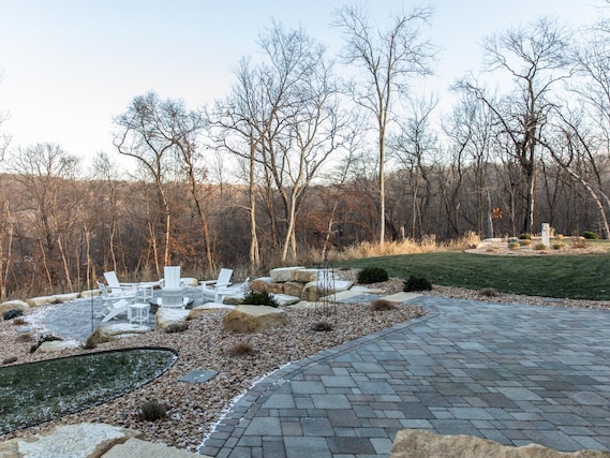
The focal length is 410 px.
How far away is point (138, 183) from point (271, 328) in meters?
16.4

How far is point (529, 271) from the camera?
9.24 meters

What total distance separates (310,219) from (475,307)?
1552 cm

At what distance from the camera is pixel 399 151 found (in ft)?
79.4

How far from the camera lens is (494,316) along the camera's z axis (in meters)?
5.85

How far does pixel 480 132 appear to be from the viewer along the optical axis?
77.9 ft

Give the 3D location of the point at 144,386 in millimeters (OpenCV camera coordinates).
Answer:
(-1364, 1336, 3407)

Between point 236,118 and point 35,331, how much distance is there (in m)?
10.8

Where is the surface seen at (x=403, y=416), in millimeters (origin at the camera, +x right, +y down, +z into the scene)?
(657, 1251, 2715)

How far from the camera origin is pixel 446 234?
88.4ft

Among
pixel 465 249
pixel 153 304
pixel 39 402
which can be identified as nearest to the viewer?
pixel 39 402

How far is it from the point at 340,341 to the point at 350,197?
61.3 feet

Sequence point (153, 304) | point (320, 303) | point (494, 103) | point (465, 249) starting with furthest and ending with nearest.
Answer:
point (494, 103)
point (465, 249)
point (153, 304)
point (320, 303)

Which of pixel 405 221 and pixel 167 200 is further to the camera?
pixel 405 221

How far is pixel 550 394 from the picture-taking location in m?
3.09

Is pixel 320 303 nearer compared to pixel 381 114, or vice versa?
pixel 320 303

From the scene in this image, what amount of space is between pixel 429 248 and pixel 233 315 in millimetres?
10604

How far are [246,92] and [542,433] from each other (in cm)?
1575

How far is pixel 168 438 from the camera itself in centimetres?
244

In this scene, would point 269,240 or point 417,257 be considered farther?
point 269,240

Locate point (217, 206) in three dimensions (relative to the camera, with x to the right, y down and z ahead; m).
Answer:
(-4.88, -1.25, 22.36)

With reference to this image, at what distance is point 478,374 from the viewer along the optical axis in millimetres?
3513

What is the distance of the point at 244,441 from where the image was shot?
2.38 meters
